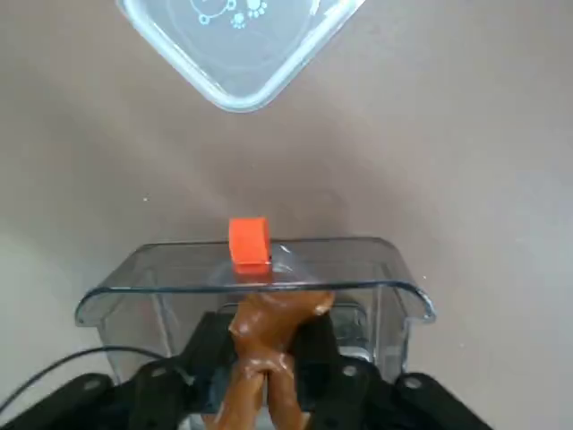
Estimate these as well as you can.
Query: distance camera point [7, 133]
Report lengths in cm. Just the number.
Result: 25.3
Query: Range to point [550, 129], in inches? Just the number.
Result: 8.7
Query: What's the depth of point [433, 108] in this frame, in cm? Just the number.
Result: 22.3
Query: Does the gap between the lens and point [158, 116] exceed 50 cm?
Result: no
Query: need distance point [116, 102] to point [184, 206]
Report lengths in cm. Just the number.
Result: 8.6
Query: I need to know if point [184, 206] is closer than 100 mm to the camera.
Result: no
